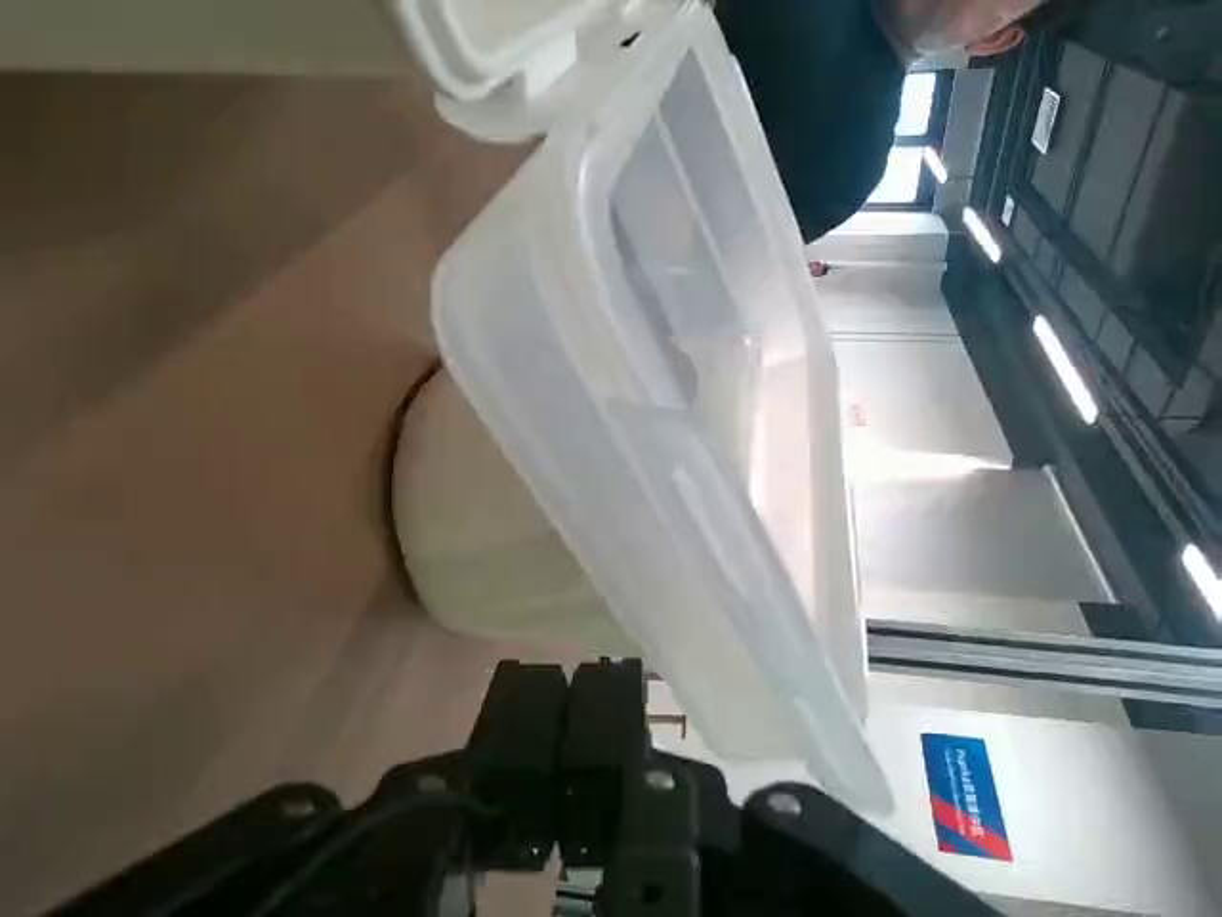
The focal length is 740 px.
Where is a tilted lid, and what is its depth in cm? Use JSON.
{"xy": [676, 411], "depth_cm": 10.4}
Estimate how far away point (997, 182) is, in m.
5.61
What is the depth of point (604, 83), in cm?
12.9
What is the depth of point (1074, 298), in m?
4.81
